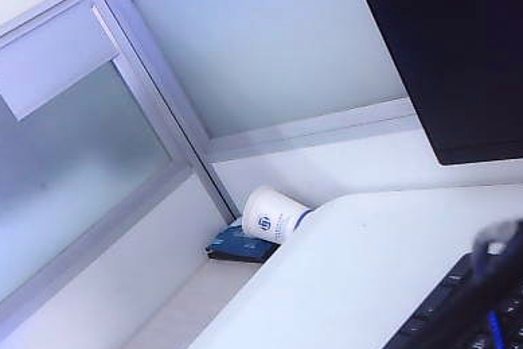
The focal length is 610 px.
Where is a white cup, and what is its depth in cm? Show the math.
Position in the image: (273, 218)
Edge pixels: (262, 238), (285, 194)
Size in pixels = √((285 - 262)² + (238 - 194)²) = 50 px
Real size ≈ 6.7 cm
Distance from the camera = focal length × real size / size in pixels = 610 × 6.7 / 50 = 81.7 cm
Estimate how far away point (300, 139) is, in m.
0.781
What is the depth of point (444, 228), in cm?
59.7
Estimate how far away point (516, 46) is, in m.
0.428
